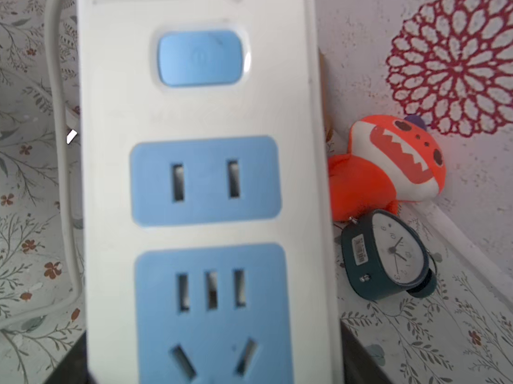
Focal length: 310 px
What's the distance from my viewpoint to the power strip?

~6.9 centimetres

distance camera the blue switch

~7.5 centimetres

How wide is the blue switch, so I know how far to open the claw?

~1.3 centimetres

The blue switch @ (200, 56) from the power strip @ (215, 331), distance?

~5.9 centimetres

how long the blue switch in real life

~2.1 centimetres

